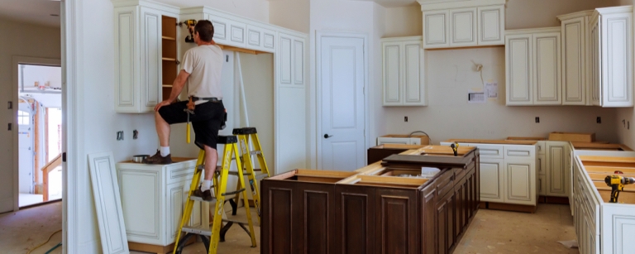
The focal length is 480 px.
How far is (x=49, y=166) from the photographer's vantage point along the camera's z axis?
8.87 m

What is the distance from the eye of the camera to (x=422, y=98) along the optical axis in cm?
728

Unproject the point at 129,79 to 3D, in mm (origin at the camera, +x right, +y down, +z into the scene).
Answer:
(-1758, -440, 4512)

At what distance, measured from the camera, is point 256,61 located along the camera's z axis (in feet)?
20.6

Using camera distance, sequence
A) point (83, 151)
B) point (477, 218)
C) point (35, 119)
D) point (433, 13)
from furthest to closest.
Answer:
point (35, 119) > point (433, 13) > point (477, 218) > point (83, 151)

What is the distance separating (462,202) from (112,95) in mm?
3428

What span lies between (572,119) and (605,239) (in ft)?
14.9

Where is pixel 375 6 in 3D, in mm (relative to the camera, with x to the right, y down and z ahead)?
(877, -1816, 7266)

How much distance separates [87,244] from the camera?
4.31 m

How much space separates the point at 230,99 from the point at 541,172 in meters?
4.21

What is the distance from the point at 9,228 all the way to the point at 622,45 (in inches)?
268

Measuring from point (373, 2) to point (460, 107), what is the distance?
2.07m

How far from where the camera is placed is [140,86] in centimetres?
446

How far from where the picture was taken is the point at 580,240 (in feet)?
13.1

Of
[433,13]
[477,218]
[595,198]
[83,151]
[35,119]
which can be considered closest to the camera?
[595,198]

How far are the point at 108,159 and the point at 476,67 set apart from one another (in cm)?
521

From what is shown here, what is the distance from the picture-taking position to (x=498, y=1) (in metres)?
6.57

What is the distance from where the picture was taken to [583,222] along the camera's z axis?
3607 mm

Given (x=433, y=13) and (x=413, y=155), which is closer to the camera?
(x=413, y=155)

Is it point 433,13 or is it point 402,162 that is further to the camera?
point 433,13

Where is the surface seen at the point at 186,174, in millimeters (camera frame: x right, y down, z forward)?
(-1259, 453, 4641)

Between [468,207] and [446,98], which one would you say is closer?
[468,207]

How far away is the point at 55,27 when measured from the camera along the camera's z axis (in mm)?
7176
